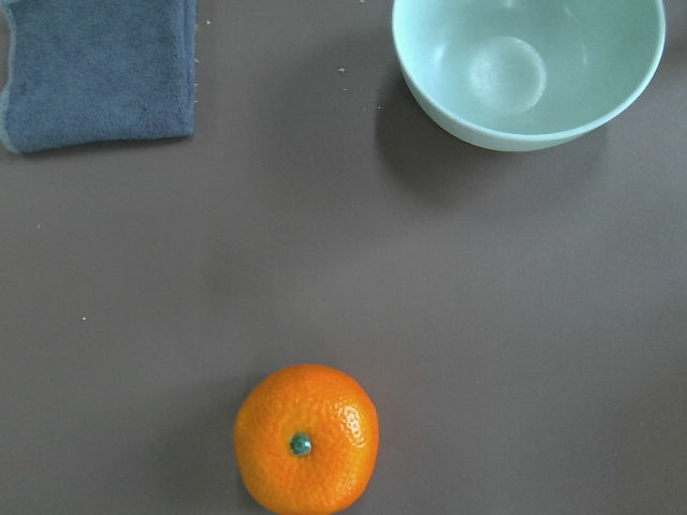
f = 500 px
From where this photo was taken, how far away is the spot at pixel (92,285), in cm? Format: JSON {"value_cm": 30.2}
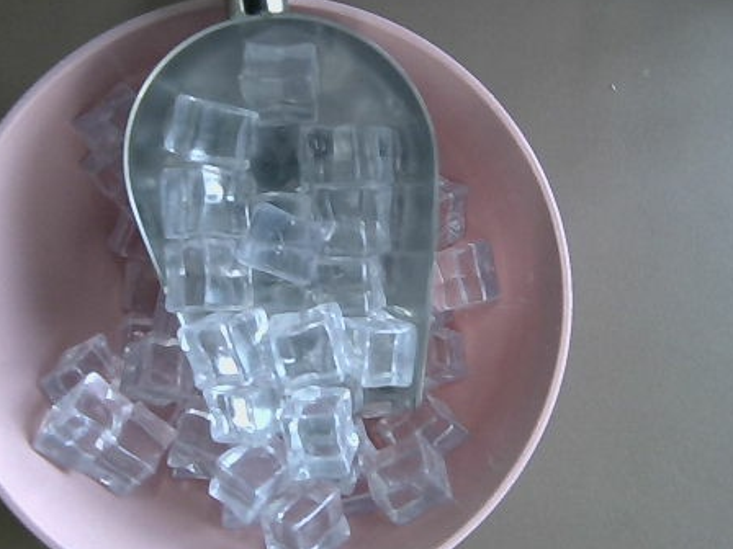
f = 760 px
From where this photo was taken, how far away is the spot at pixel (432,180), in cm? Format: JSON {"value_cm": 23.7}
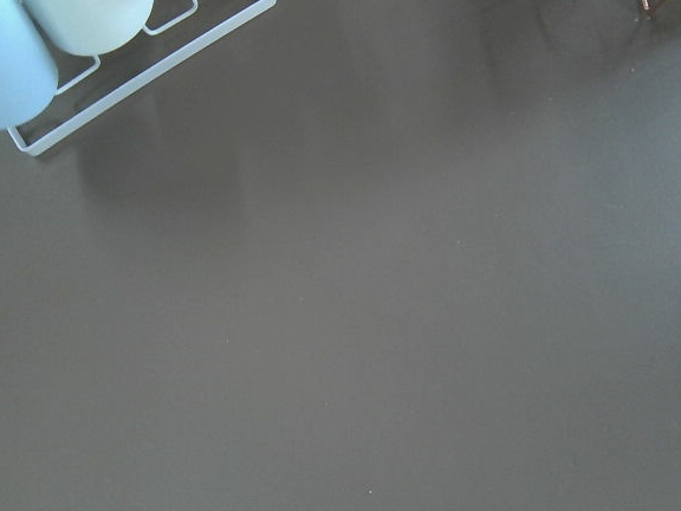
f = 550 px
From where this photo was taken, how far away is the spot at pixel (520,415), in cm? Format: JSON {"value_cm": 39.4}
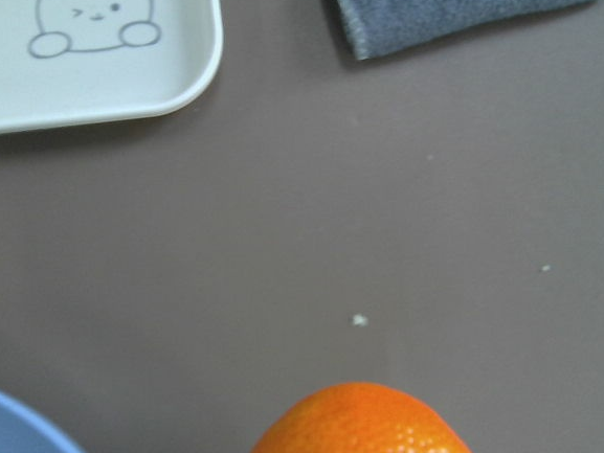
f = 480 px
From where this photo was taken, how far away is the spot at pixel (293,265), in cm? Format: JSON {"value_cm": 21.3}
